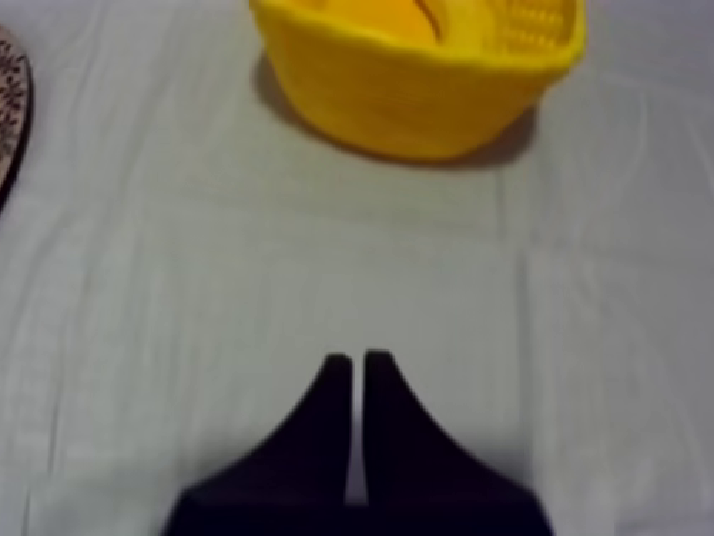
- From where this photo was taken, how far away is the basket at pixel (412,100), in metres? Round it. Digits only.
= 0.25
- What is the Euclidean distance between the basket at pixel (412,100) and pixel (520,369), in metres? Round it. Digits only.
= 0.14
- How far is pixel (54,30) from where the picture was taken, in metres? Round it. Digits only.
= 0.34
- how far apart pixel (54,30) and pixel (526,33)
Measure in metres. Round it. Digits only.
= 0.33
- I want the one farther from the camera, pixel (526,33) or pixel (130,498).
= pixel (526,33)
